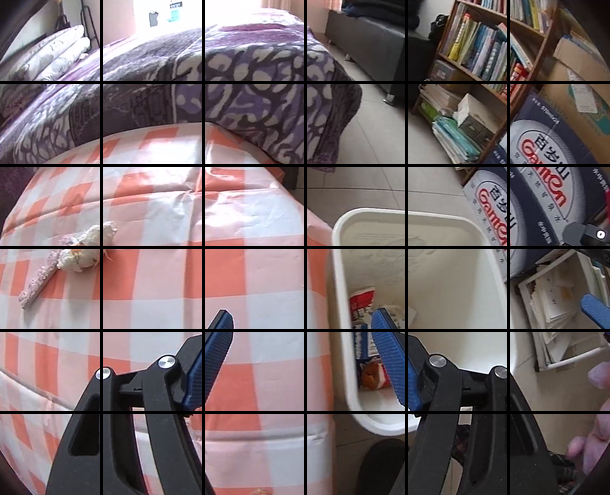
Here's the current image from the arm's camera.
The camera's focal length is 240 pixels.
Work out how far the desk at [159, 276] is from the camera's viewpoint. I'd say 18.8 cm.
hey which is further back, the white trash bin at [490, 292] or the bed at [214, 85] That's the bed.
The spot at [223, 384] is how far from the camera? Around 15.4 cm.
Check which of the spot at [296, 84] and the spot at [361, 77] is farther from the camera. It would be the spot at [361, 77].
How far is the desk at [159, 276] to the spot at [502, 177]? It comes to 82.4 cm.
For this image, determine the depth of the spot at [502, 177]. 51.1 cm from the camera.
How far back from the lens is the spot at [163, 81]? Depth: 28.1 cm.
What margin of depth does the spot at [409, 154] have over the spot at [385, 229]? Close to 48.8 cm.
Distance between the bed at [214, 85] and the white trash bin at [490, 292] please ~50.7 cm
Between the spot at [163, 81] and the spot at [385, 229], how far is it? About 42.2 cm, straight-line.
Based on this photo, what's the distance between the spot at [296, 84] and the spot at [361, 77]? ~114.9 cm
